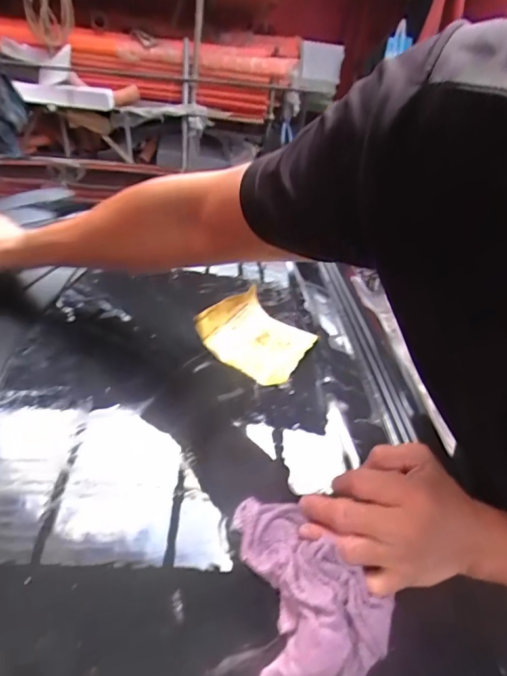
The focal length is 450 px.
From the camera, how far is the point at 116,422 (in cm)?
90.2

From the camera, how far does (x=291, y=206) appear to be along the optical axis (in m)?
0.347

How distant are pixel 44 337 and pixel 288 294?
0.331 metres

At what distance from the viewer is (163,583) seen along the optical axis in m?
0.887

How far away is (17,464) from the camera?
0.829m

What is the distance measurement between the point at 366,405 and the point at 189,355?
0.209 meters

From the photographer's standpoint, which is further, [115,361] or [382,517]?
[115,361]

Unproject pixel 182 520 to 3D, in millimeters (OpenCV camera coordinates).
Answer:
(-141, 363, 897)

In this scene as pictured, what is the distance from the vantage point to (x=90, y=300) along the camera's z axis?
571 mm

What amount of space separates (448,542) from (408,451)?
72mm

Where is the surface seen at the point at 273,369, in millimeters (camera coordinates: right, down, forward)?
(23, 37, 517)

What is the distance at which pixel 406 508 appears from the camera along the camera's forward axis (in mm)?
336

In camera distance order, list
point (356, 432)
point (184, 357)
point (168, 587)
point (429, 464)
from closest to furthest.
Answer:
point (429, 464) → point (356, 432) → point (184, 357) → point (168, 587)

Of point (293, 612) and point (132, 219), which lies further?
point (132, 219)

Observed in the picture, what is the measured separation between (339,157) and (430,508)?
0.855ft

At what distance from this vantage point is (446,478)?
35.7 cm

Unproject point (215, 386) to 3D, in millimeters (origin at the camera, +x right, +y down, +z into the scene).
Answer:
(-41, 52, 484)

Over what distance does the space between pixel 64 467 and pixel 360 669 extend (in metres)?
0.721

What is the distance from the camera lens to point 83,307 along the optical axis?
0.558 m

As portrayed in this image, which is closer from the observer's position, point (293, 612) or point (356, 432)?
point (293, 612)

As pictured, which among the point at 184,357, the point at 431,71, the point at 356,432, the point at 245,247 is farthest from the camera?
the point at 184,357

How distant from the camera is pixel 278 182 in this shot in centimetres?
33.9

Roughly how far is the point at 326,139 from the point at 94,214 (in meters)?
0.258
